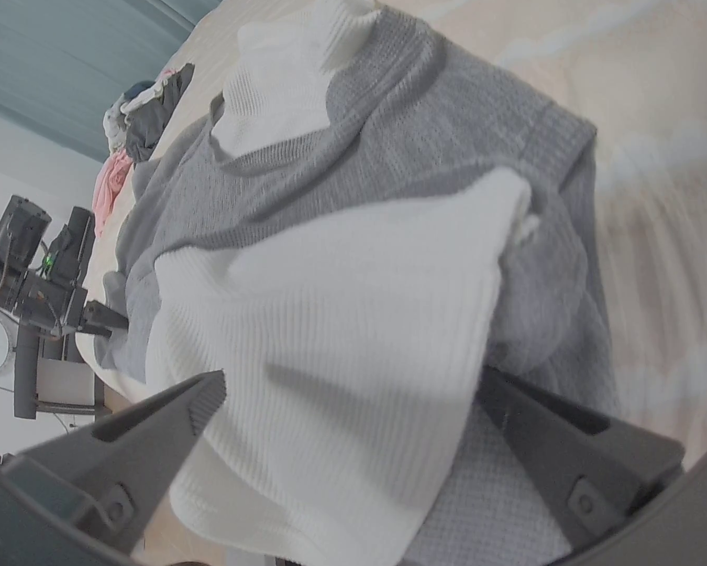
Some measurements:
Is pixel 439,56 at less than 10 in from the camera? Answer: yes
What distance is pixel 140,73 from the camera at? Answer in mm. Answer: approximately 1078 mm
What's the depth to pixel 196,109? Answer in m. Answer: approximately 0.327 m
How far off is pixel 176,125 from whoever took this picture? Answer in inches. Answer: approximately 14.9 in
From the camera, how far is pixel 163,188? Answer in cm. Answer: approximately 29.2 cm
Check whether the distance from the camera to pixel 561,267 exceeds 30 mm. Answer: yes
